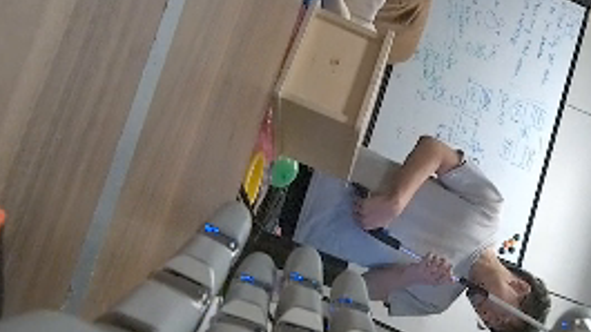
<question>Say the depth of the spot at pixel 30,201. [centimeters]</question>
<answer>22 centimeters</answer>
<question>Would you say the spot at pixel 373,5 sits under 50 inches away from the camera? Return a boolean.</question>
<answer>true</answer>
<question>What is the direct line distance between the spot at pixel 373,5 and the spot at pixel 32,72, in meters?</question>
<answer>0.70 meters</answer>
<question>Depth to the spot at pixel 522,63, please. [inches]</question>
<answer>84 inches</answer>
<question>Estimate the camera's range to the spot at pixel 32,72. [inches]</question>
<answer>8 inches</answer>
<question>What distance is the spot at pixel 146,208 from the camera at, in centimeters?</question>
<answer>32 centimeters</answer>
